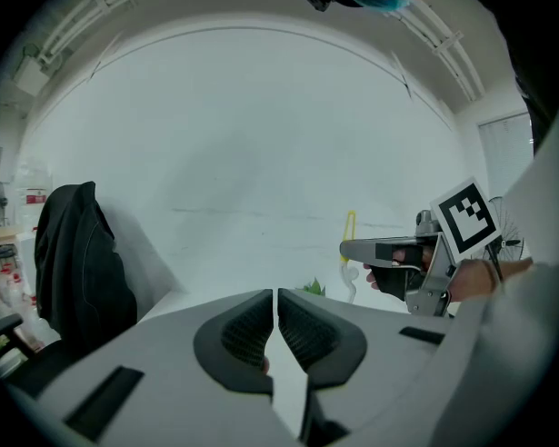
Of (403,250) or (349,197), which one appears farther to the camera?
(349,197)

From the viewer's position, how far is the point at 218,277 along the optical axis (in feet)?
1.48

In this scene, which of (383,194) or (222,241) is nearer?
(222,241)

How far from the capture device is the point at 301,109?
1.435ft

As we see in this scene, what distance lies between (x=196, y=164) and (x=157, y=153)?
7.04 inches

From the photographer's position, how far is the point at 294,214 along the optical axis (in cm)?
47.0

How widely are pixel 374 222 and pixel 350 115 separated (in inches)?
18.81

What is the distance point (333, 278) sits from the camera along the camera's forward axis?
518 millimetres

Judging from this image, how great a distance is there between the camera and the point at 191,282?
1.429 ft

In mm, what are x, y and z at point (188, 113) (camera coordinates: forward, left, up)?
(369, 335, 414)

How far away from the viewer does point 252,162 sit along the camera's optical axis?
0.43 meters

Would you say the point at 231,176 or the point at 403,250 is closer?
the point at 403,250

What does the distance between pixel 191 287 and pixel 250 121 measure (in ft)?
2.14

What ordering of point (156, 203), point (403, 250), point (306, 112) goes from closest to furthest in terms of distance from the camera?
point (403, 250) < point (156, 203) < point (306, 112)

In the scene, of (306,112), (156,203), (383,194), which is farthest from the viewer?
(383,194)

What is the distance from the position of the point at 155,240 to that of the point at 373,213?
86.9cm

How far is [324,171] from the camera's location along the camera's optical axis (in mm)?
473

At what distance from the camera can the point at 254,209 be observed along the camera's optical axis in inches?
17.57

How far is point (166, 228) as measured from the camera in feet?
1.32

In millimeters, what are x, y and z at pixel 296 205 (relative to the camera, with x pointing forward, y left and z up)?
(468, -60, 61)

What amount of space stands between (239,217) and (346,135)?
53.3 centimetres

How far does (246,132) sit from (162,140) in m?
0.32

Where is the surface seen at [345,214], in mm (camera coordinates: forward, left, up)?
(501, -256, 34)
